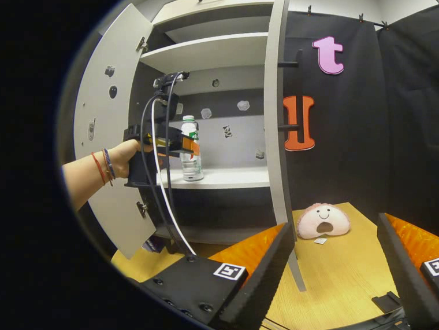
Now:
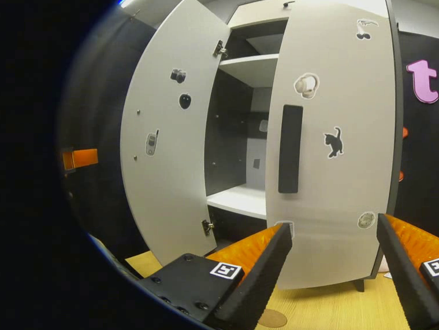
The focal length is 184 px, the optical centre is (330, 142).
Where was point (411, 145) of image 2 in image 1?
[317, 112]
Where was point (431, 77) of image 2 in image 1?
[336, 51]
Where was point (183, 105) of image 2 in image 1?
[112, 95]
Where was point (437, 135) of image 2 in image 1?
[342, 103]
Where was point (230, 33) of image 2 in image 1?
[152, 29]
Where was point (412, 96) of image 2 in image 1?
[316, 69]
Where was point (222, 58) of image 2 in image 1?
[143, 51]
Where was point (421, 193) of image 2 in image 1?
[333, 158]
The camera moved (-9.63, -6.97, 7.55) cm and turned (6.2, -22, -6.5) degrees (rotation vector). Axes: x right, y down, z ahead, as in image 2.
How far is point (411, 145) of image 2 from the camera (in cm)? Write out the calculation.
Same point in image 1: (317, 112)
Lens distortion: too large to triangulate
Estimated depth ~ 85.4 cm
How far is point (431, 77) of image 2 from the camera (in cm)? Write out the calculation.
Same point in image 1: (336, 51)
Lens distortion: too large to triangulate
Estimated depth ~ 85.7 cm
